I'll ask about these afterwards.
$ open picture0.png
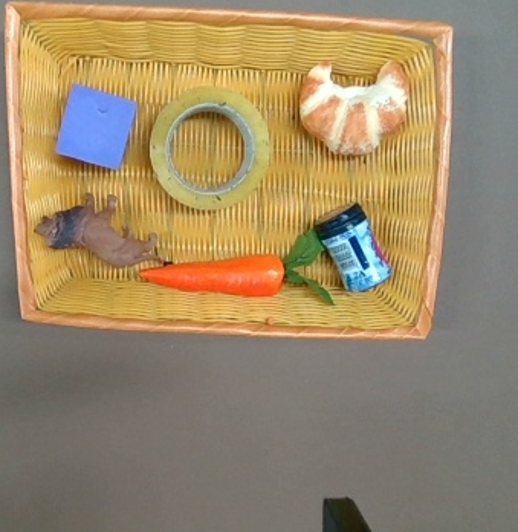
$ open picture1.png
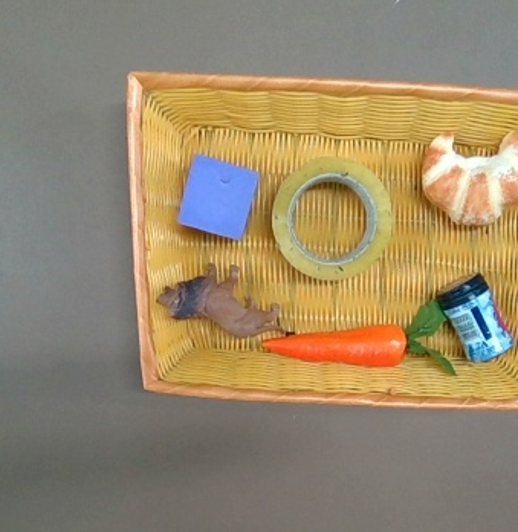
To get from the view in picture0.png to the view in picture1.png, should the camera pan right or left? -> left
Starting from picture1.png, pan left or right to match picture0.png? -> right
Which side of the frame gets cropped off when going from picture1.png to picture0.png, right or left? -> left
